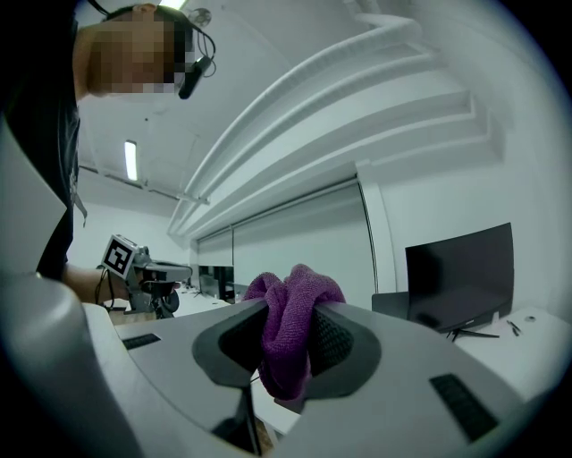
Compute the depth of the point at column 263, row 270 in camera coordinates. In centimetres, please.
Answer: 143.1
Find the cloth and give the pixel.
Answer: column 290, row 330
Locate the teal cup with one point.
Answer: teal cup not visible
